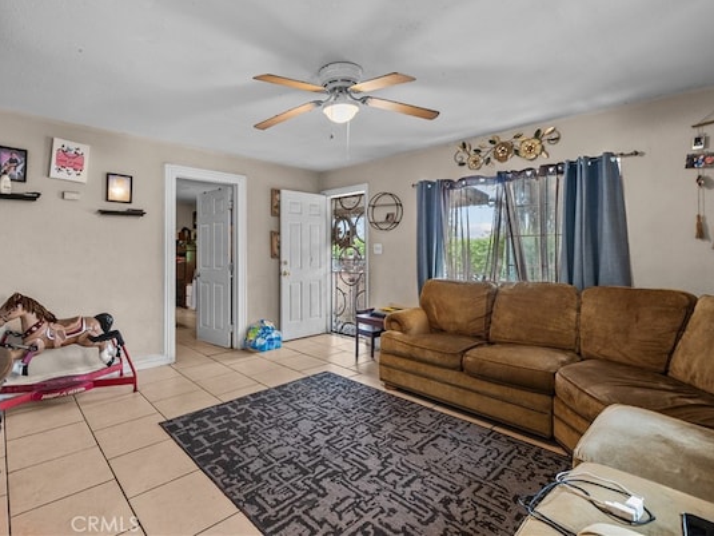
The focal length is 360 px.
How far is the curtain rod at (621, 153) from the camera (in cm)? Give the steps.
Endpoints: (603, 154), (643, 152)
Physical span ≈ 32.6 cm
Span in pixels = √((643 − 603)² + (154 − 152)²) = 40 px
Distance from the camera = focal length × physical span / span in pixels = 360 × 32.6 / 40 = 293.4 cm
